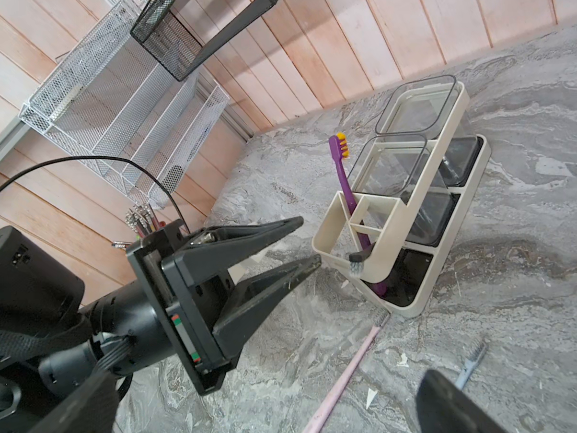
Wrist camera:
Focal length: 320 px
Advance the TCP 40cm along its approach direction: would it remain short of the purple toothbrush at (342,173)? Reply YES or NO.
NO
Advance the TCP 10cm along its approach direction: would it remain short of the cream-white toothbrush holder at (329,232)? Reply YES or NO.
YES
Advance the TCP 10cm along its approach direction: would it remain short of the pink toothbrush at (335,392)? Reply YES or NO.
YES
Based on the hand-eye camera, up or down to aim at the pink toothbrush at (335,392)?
In the picture, down.
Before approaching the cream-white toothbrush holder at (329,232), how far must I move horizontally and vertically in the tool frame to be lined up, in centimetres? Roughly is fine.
It's 7cm to the right and 10cm down in the gripper's frame.
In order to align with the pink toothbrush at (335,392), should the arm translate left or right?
I'm going with right.
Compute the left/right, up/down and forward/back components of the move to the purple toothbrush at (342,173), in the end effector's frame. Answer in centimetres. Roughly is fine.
The hand-frame displacement from the fingertips to the purple toothbrush at (342,173) is 8cm to the right, 4cm down and 27cm forward.
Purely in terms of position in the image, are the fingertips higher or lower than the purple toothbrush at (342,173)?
The fingertips are lower in the image.
